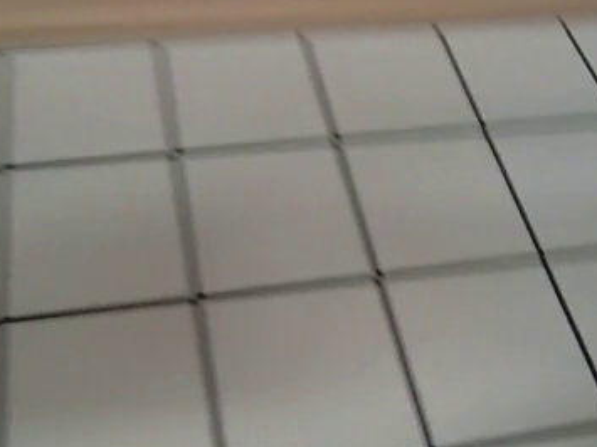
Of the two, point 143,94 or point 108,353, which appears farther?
point 143,94

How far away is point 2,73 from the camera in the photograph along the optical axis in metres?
0.42

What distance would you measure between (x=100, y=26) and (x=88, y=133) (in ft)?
0.32

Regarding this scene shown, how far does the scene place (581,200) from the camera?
420mm

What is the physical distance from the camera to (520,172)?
0.43 metres

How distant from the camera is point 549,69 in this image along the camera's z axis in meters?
0.49

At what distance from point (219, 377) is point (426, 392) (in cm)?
10.4

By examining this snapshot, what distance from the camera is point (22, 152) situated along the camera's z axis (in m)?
0.39

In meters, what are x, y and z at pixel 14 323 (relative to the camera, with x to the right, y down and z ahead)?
(-0.144, 0.050, 0.327)

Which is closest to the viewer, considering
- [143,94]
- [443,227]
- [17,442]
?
[17,442]

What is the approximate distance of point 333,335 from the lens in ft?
1.13

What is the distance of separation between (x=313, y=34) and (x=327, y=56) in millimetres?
23

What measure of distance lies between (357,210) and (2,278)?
7.84 inches

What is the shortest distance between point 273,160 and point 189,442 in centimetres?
18.0

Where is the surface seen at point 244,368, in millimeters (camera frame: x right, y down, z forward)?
(-27, 73, 326)

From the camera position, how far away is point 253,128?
1.383 ft

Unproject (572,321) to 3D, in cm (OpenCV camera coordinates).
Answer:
(15.0, 5.4, 36.7)

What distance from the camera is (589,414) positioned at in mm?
335

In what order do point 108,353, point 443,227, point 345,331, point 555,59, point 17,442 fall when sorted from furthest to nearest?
1. point 555,59
2. point 443,227
3. point 345,331
4. point 108,353
5. point 17,442

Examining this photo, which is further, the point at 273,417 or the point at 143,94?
the point at 143,94

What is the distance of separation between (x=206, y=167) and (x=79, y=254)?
0.302ft

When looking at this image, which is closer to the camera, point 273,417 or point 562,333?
point 273,417

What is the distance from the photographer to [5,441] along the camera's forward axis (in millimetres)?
290
